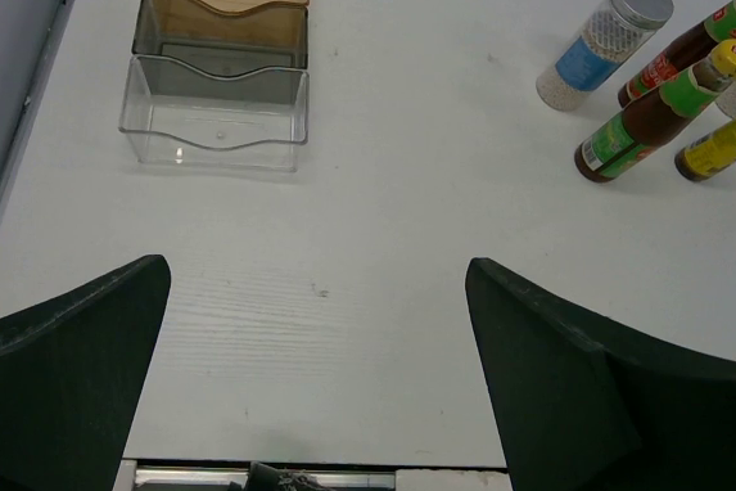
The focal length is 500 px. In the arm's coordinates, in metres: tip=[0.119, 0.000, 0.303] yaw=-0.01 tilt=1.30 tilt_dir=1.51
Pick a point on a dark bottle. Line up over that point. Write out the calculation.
Dark bottle: pixel (654, 120)
Going straight down, the gripper lands at: (271, 370)
Error right in the image ≈ 0.332 m
Error up in the image ≈ 0.212 m
Image right, in the arm's axes = (cos(yaw), sin(yaw)) = (cos(-0.01), sin(-0.01)) = (1.000, -0.010)
Image up, in the arm's axes = (-sin(yaw), cos(yaw)) = (0.010, 1.000)
Move = error right × image right + error up × image up = 0.332 × (1.000, -0.010) + 0.212 × (0.010, 1.000) = (0.334, 0.209) m
Goal = tip + move = (0.119, 0.000) + (0.334, 0.209) = (0.453, 0.209) m
Distance to move = √(0.334² + 0.209²) = 0.394 m
Lined up before the move (within 0.02 m)? 0.394 ≥ 0.02, so no
